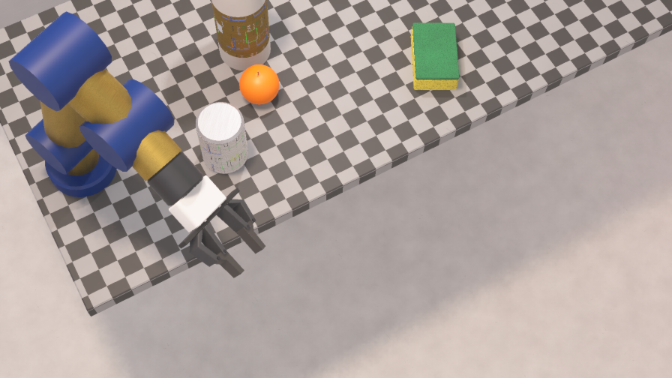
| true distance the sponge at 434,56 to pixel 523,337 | 0.9 m |
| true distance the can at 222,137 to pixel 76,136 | 0.2 m |
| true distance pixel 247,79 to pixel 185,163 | 0.3 m |
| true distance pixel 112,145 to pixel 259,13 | 0.4 m |
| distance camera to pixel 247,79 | 1.6 m |
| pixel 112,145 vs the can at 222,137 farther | The can at 222,137 |
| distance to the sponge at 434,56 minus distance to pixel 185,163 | 0.4 m |
